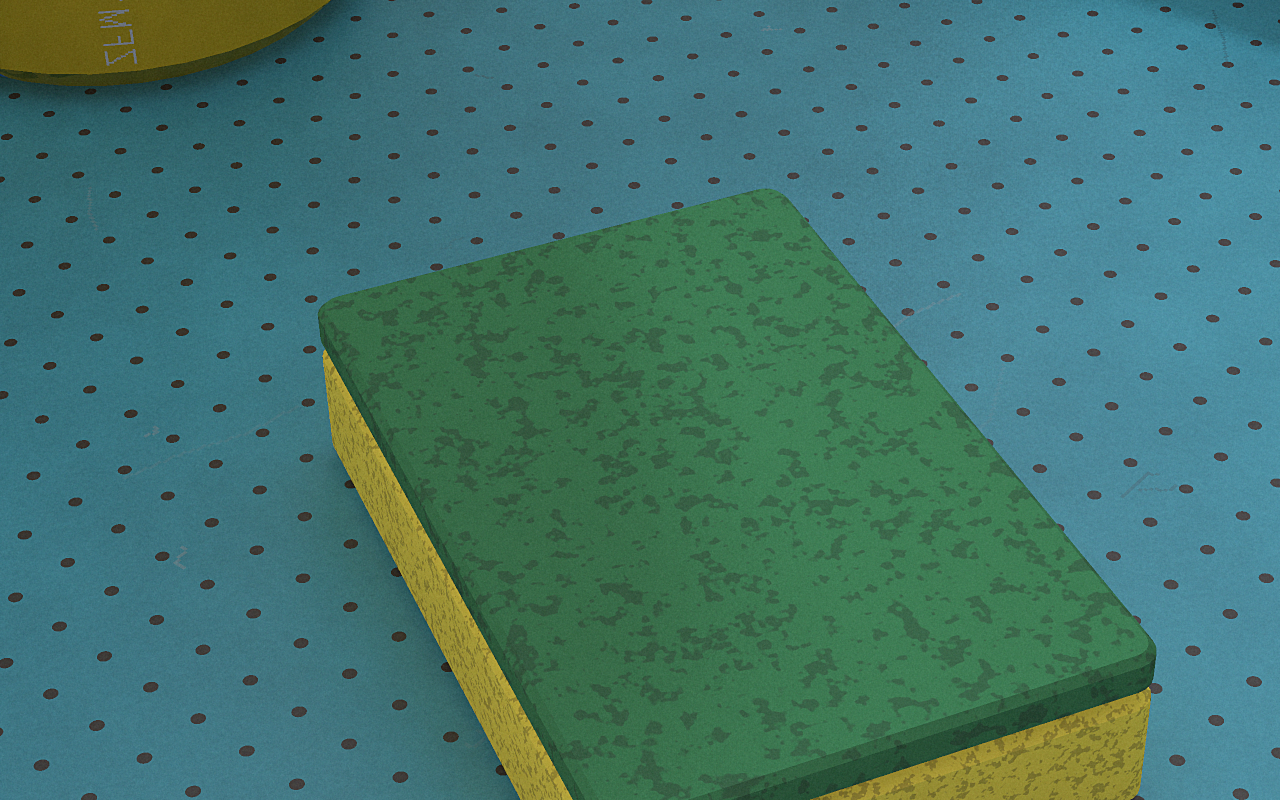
Guess how far the spot at [399, 340] is from the lens.
(1) 66.9 cm
(2) 37.0 cm
(3) 20.5 cm
(4) 121.0 cm
2
Could you check if the spot at [934, 415] is closer to the camera than 20 cm?
(1) No
(2) Yes
1
Would you say the spot at [1097, 278] or the sponge seen at [723, 529] is farther from the camera?
(1) the spot at [1097, 278]
(2) the sponge seen at [723, 529]
1
Estimate the distance between the camera and the spot at [702, 303].
(1) 37.5 cm
(2) 62.4 cm
1
